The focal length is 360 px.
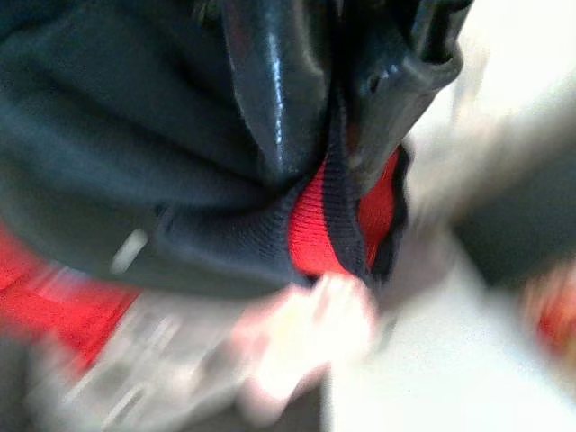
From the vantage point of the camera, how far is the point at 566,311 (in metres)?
0.869

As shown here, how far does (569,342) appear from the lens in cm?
86.5

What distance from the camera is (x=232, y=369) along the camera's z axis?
0.962 meters

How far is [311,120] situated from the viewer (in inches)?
2.33

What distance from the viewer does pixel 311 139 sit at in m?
0.062

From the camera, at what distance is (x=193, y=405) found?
0.974 metres
